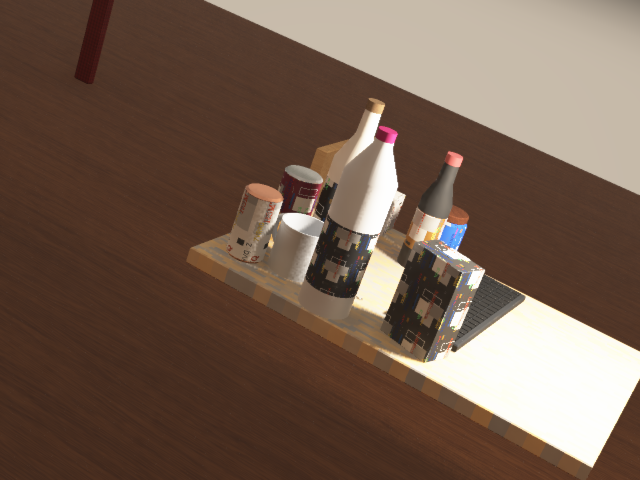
**Question:** What is the depth value of the mug at column 294, row 245?
**Answer:** 5.6 ft

**Question:** How far into the scene is the can at column 254, row 223, counting from the camera?
**Answer:** 5.6 ft

**Question:** How far is the bottle at column 432, row 208 from me, looking through this camera?
**Answer:** 6.2 ft

**Question:** Now determine: the spot at column 103, row 85 or the spot at column 484, row 329, which is farther from the camera?
**Answer:** The spot at column 103, row 85

